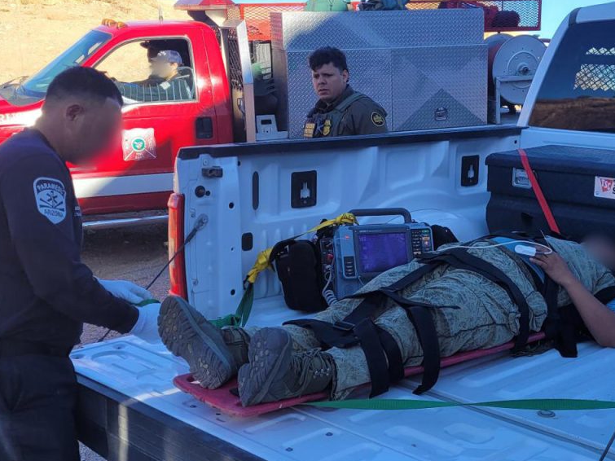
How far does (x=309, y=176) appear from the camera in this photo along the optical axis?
3895 mm

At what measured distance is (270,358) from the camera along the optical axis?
2.80 metres

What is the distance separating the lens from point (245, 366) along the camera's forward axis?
282cm

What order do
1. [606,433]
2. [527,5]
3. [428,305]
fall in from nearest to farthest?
[606,433] < [428,305] < [527,5]

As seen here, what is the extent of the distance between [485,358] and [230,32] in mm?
6351

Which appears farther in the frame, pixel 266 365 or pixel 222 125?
pixel 222 125

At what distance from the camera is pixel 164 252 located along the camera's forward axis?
9382mm

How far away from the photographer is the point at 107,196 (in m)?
8.46

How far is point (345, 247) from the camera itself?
3.78 metres

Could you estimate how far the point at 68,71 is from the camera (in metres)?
2.71

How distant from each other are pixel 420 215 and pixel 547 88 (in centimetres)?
102

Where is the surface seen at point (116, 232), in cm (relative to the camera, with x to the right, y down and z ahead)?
(-213, 3, 1053)

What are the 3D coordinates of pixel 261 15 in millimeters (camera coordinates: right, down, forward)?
(-536, -2551, 11080)

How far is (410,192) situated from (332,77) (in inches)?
80.9

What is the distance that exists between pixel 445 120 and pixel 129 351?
23.1 ft

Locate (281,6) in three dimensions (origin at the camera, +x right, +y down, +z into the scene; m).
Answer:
(-0.31, -2.81, 11.63)

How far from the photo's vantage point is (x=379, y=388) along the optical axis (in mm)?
3037

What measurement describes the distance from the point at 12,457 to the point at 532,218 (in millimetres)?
2668

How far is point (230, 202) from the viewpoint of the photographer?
3579 mm

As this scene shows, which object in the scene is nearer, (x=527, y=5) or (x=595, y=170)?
(x=595, y=170)

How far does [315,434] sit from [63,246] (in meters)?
0.90

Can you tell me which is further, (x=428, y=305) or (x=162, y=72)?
(x=162, y=72)

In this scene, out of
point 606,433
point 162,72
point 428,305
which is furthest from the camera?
point 162,72
